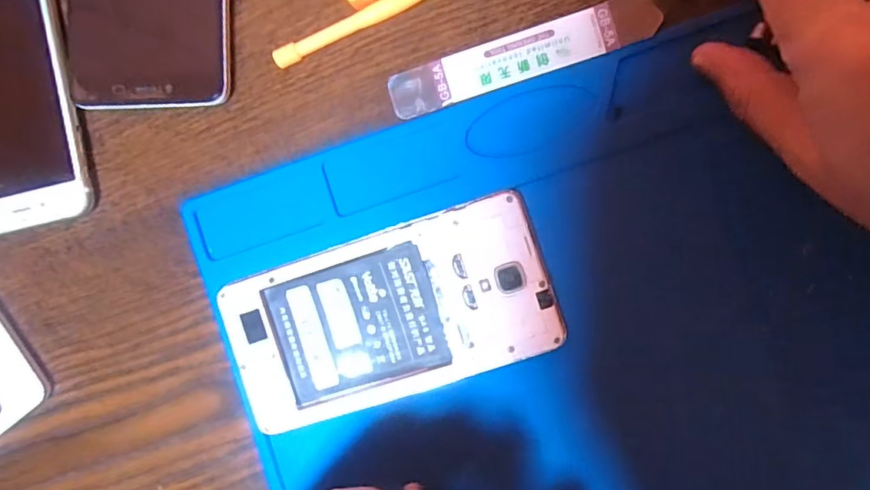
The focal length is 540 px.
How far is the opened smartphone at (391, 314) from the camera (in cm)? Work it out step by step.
Edges: (236, 366), (545, 265)
Actual size across the view ~ 14.2 cm
Apparent size = sqrt((545 - 236)**2 + (366 - 265)**2) = 325 px
Distance from the camera = focal length * actual size / apparent size = 540 * 14.2 / 325 = 23.6 cm
